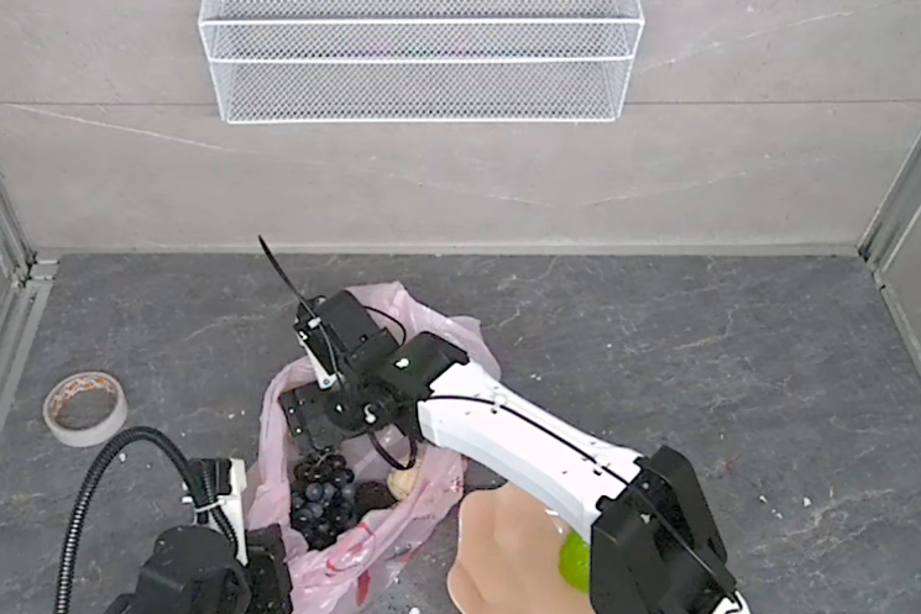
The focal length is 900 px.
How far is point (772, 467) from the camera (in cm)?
102.8
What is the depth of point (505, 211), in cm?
121.3
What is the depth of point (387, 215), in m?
1.22
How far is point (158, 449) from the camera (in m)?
0.68
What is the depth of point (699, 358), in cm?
111.7
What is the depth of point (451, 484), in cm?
88.9
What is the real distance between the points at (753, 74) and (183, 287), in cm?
75.7
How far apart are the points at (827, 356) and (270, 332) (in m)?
0.70
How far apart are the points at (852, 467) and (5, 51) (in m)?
1.07
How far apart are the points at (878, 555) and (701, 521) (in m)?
0.43
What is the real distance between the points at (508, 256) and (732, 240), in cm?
31.9
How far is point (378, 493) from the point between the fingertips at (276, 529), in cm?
13.6
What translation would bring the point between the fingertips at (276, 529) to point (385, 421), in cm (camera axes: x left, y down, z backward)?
-10.7, -11.4, 11.2
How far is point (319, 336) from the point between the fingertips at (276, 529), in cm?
19.9
